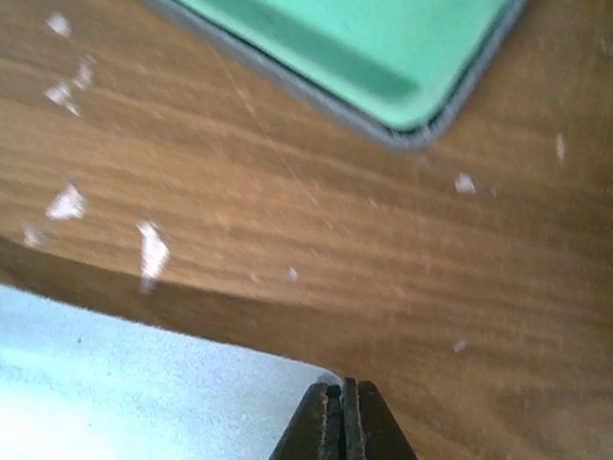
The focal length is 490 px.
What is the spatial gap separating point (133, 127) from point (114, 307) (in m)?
0.042

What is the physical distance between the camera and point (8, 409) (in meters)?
0.117

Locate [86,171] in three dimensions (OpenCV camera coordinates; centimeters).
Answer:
(-5.1, -1.3, 11.8)

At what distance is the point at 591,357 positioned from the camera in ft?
0.320

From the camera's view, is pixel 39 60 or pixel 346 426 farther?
pixel 39 60

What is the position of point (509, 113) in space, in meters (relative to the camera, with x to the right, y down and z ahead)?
(0.043, -0.024, 0.101)

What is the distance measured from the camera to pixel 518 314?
0.100 metres

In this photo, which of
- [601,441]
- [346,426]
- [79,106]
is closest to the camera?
[346,426]

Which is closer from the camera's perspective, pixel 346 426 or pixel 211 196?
pixel 346 426

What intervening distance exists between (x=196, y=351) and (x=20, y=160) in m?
0.062

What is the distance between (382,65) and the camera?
10.4 cm

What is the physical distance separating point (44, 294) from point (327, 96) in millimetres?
82

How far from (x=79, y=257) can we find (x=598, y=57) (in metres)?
0.122

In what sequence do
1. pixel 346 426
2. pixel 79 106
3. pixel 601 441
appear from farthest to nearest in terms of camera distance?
pixel 79 106 → pixel 601 441 → pixel 346 426

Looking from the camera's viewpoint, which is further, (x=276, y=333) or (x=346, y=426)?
(x=276, y=333)

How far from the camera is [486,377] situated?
0.101 m

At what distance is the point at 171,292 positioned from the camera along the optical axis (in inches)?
4.48

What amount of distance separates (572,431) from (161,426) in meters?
0.089

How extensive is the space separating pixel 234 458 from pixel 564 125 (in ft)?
0.331

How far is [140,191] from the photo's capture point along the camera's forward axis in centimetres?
11.5

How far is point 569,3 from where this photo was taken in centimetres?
9.9

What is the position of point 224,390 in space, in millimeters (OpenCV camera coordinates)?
(-18, 35, 109)

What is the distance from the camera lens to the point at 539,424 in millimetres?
99
